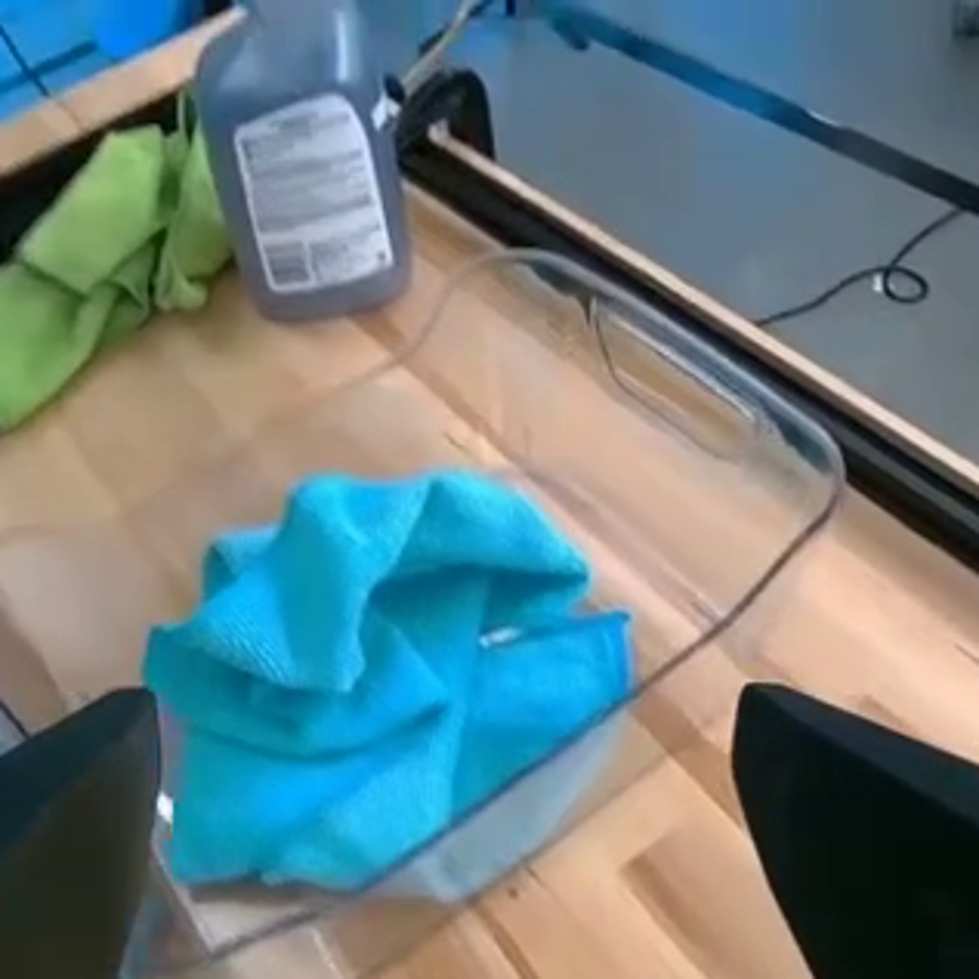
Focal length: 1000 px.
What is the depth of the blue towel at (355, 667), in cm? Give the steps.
Physical span ≈ 17.1 cm
Edge pixels: (175, 795), (553, 528)
Apparent span = √((553 − 175)² + (795 − 528)²) = 463 px
Depth = focal length × physical span ÷ apparent span = 1000 × 17.1 ÷ 463 = 36.9 cm
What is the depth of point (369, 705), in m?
0.349
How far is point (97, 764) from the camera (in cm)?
8.5
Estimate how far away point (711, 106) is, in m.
2.114
